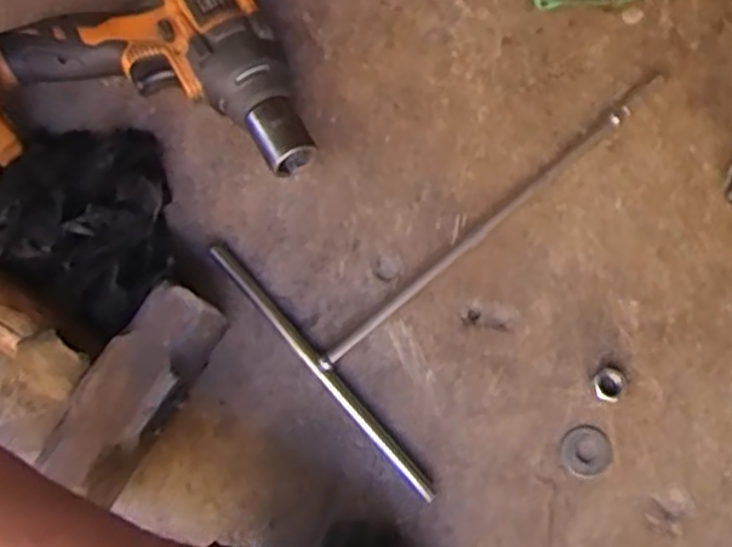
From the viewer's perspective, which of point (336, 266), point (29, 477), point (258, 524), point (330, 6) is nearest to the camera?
point (29, 477)

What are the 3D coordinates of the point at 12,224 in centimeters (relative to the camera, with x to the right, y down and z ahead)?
(-20.2, -2.8, 41.9)

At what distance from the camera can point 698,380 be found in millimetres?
443

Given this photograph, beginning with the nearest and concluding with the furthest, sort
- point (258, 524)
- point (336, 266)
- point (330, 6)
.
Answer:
point (258, 524), point (336, 266), point (330, 6)

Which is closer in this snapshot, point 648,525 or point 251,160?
point 648,525

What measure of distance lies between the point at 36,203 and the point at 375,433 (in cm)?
23.7

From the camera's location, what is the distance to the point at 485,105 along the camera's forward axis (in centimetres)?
49.3

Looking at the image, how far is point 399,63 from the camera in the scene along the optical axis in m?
0.503

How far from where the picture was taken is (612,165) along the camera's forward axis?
48.5 centimetres

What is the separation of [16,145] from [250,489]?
0.251 meters

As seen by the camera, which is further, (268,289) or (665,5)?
(665,5)

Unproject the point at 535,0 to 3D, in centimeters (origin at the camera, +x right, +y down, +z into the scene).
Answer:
(11.8, -19.0, 51.0)

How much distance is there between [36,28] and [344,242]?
9.06 inches

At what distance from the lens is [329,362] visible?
42.9 centimetres

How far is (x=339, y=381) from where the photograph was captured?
42.7 centimetres

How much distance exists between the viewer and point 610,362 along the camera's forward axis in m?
0.444

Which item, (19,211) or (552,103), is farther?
(552,103)

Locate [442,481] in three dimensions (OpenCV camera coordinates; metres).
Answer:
(0.044, 0.119, 0.420)

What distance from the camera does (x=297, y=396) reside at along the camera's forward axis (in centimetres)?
43.4

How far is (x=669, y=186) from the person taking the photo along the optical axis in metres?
0.480

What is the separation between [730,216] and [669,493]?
18.1 centimetres

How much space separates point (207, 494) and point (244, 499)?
21mm

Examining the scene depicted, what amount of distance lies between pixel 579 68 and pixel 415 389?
0.250 m
